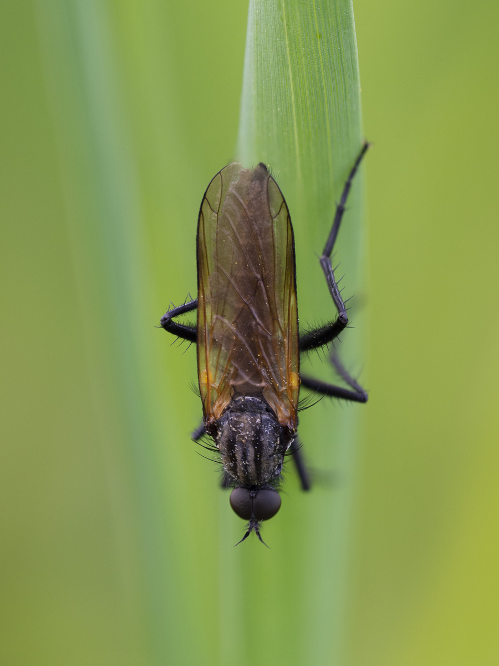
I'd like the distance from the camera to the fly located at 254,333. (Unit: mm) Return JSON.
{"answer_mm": 30}
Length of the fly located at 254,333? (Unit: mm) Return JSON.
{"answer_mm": 14}
